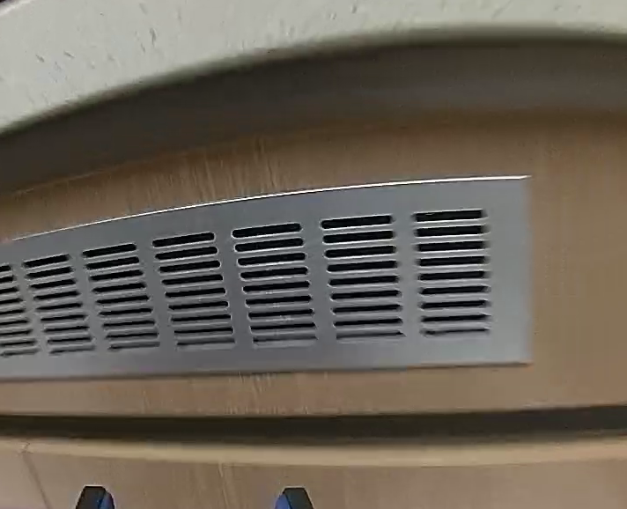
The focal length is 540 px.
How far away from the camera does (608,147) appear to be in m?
0.197

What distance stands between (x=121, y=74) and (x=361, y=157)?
0.319 ft

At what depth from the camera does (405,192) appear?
0.706ft

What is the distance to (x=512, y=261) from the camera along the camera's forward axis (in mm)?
216

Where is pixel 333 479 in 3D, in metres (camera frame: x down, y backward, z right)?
(0.113, -0.260, 0.013)

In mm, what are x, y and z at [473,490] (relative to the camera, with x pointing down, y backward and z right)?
(114, -249, 86)

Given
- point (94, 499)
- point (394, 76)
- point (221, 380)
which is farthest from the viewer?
point (221, 380)

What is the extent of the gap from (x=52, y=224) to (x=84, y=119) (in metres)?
0.056

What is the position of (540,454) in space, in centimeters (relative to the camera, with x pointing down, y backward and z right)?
(9.2, -24.2, 11.8)

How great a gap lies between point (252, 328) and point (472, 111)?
13.4cm

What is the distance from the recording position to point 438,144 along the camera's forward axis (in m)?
0.208

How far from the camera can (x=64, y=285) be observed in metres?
0.249

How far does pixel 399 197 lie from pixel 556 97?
79mm

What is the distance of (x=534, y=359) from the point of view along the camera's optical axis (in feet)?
0.741

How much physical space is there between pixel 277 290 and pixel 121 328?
0.082m

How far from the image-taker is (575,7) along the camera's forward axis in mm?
162

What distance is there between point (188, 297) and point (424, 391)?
0.381 feet

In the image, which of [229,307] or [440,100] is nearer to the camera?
[440,100]

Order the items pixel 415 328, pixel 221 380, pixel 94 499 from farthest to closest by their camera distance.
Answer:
pixel 221 380 > pixel 415 328 > pixel 94 499

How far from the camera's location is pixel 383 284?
227 millimetres

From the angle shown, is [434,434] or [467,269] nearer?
[467,269]

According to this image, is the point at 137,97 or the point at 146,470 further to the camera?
the point at 146,470

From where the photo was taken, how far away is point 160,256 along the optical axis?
237 mm
